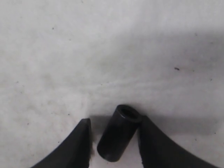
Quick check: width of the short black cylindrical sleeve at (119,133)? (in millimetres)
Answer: 18 millimetres or so.
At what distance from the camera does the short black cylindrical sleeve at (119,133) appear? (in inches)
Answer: I'd say 4.3 inches.
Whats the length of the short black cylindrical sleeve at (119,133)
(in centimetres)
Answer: About 3.9 centimetres, I think.
